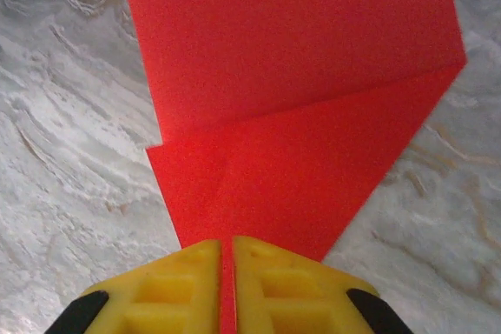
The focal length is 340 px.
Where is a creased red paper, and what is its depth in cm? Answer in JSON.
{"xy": [293, 48], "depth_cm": 11.1}
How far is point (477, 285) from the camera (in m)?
0.095
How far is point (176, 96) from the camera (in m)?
0.129
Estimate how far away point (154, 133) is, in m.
0.138
